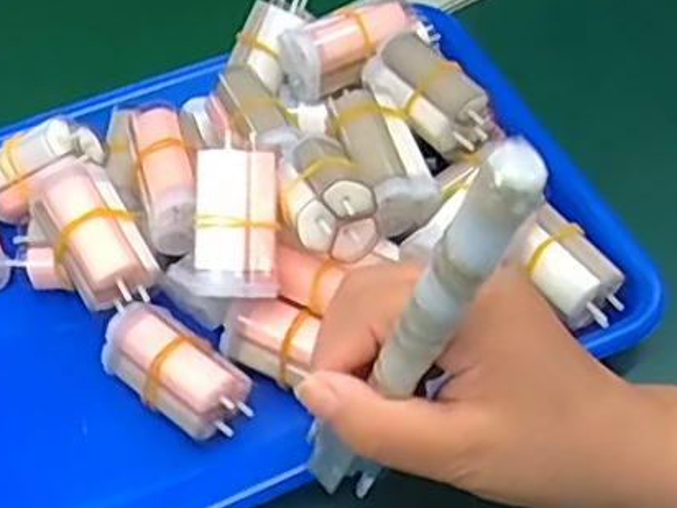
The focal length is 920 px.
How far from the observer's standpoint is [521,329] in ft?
0.97

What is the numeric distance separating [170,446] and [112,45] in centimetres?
145.5

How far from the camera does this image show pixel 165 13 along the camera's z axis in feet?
5.77

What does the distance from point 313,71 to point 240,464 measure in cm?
19.2

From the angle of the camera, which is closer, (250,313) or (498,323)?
(498,323)

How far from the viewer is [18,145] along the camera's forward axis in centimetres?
44.2

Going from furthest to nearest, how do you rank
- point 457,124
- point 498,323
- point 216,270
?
point 457,124 > point 216,270 > point 498,323

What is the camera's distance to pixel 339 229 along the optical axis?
37.1 cm

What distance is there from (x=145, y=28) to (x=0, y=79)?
0.920 ft

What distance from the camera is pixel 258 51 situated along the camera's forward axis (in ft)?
1.59

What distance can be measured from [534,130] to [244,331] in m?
0.19

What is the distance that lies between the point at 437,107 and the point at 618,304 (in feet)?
0.41

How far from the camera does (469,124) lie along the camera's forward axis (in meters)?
0.43

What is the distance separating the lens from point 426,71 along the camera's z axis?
0.44 metres

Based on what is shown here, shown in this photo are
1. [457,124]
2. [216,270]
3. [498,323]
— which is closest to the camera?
[498,323]

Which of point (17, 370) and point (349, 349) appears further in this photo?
point (17, 370)

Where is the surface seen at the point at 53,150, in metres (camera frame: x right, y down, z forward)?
(-0.134, -0.049, 0.437)

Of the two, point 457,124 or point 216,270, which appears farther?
point 457,124

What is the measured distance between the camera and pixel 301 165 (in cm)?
40.8

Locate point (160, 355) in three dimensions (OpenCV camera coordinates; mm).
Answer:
(-76, 43, 393)

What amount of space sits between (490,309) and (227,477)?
157 millimetres

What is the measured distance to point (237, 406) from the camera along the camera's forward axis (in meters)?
0.40

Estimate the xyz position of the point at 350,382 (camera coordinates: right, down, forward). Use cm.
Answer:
(0.4, 4.1, 29.5)
